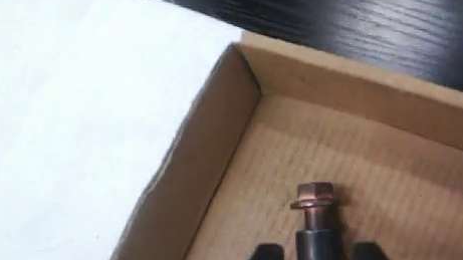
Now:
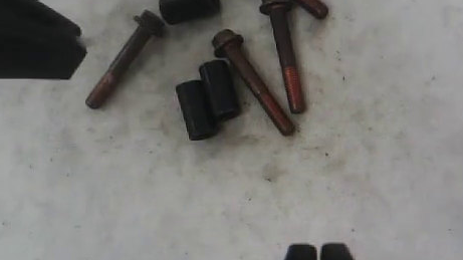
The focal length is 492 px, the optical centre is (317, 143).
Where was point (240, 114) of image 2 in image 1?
out of view
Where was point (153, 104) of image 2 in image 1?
out of view
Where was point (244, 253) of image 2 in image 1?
out of view
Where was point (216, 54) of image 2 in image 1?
out of view
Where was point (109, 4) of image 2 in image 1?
out of view
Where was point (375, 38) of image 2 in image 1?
out of view
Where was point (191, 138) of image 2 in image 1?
out of view
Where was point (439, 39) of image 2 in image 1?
out of view
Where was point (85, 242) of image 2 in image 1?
out of view
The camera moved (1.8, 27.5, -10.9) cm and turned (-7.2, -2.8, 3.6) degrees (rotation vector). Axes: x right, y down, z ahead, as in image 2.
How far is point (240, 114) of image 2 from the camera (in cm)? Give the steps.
Same point in image 1: out of view, so can't triangulate
Depth by eye ≈ 30.6 cm
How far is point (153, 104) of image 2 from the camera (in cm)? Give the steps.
Same point in image 1: out of view, so can't triangulate
Depth by eye ≈ 32.1 cm
